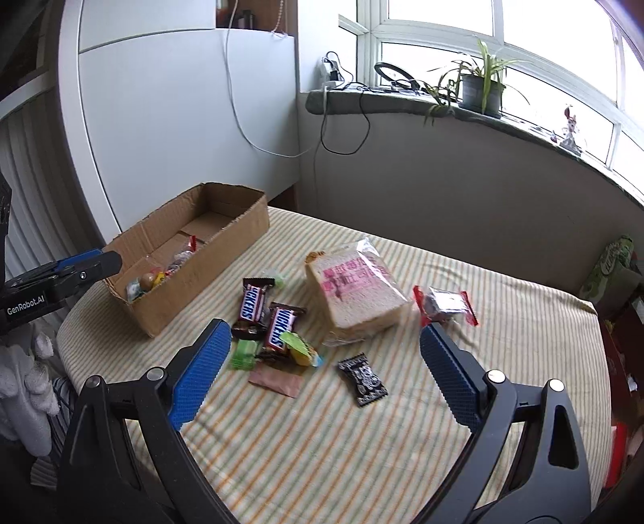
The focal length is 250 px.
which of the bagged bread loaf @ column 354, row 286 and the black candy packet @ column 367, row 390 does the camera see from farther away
The bagged bread loaf is the farther one.
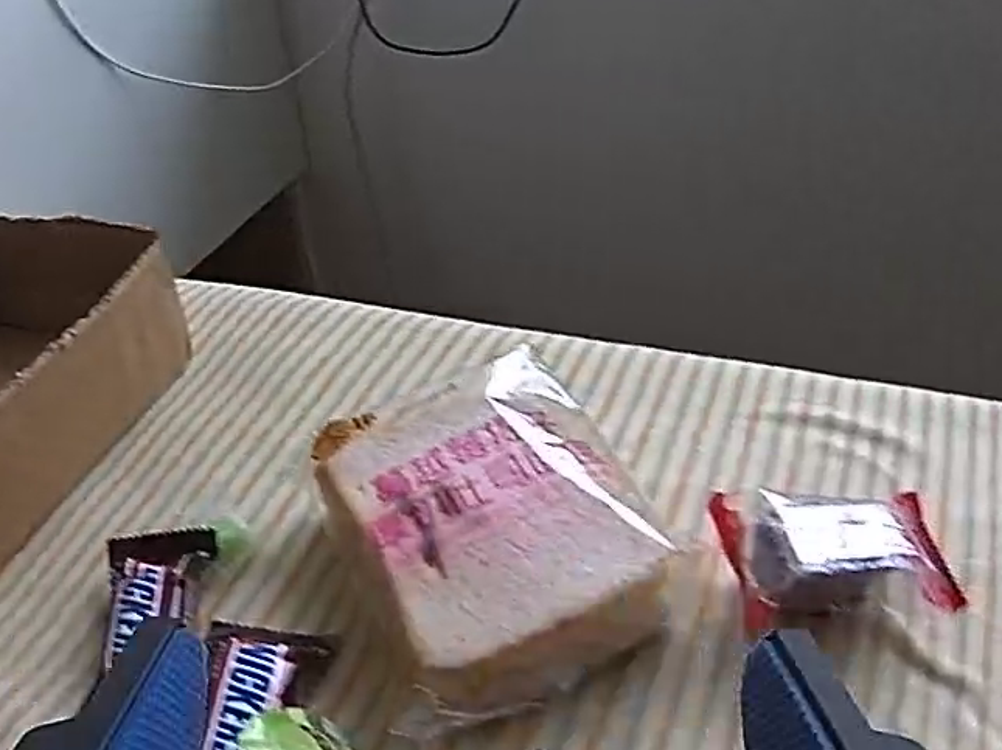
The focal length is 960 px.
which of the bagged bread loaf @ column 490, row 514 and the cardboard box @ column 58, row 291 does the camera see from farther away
The cardboard box is the farther one.
